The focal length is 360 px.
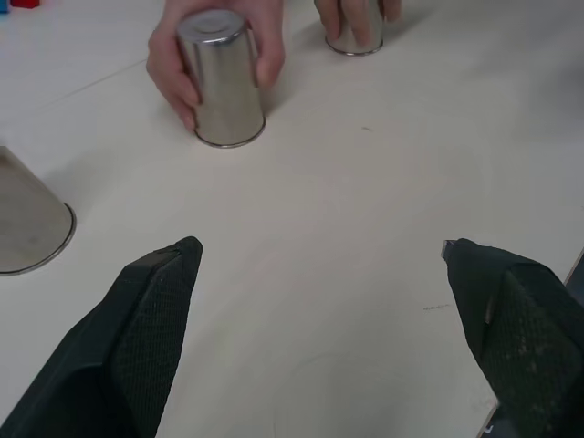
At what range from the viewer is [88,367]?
5.6 cm

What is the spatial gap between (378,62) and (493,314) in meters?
0.315

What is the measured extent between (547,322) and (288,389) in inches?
5.42

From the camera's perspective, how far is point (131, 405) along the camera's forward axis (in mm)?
62

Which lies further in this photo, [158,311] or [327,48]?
[327,48]

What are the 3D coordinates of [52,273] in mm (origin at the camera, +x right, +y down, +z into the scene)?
(-147, 32, 217)

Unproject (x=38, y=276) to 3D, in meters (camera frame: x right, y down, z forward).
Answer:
(-0.154, 0.034, 0.216)

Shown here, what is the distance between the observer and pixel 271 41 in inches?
10.01

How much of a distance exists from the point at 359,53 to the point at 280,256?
0.239 m

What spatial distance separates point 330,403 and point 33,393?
0.142 metres

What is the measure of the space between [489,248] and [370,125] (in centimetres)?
21.9

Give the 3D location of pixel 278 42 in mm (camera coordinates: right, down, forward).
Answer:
(-10, -128, 257)

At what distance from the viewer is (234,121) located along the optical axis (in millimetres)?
270

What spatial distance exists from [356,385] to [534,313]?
4.98 inches

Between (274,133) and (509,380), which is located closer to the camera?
(509,380)

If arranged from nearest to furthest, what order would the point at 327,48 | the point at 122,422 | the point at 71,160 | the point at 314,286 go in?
the point at 122,422, the point at 314,286, the point at 71,160, the point at 327,48

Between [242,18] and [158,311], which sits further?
[242,18]

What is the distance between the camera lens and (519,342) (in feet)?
0.223

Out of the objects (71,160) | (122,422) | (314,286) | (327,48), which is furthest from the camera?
(327,48)

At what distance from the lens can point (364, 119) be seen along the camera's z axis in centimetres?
29.2

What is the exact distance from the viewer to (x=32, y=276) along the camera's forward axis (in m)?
0.216

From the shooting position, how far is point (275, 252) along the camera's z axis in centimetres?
22.0

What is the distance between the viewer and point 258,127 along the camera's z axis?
0.286 metres
